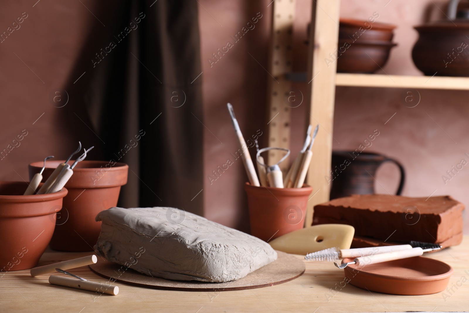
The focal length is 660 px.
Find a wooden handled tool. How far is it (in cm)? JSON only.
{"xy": [386, 257], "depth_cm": 81.4}
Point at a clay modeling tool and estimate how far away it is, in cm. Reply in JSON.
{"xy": [352, 252], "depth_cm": 81.5}
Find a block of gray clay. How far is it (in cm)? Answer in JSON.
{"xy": [178, 245], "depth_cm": 78.7}
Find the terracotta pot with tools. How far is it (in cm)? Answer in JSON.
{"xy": [84, 201], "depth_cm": 90.9}
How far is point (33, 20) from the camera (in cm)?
116.4
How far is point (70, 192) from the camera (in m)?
0.902
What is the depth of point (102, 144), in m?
1.158
